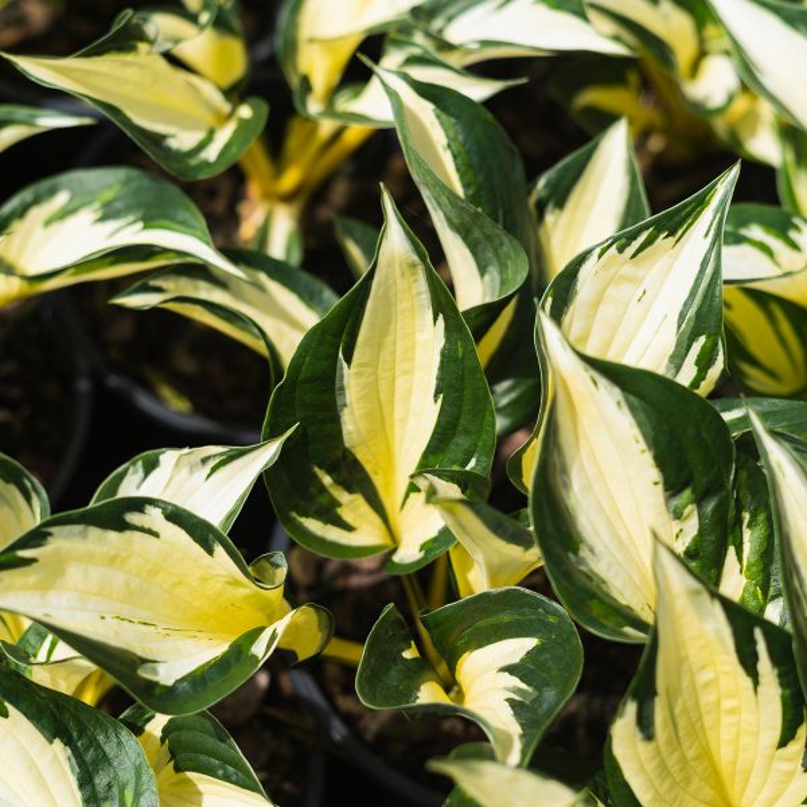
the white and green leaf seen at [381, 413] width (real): 0.062 m
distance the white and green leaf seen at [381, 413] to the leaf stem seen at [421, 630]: 0.064 m
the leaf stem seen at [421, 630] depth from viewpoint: 0.501 m
